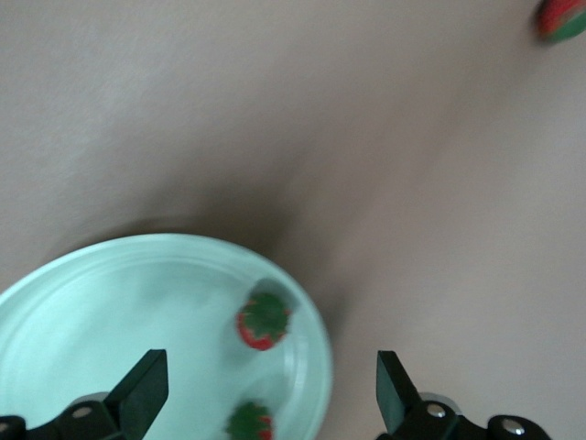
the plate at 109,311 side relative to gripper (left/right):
left
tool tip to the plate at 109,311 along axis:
0.03 metres
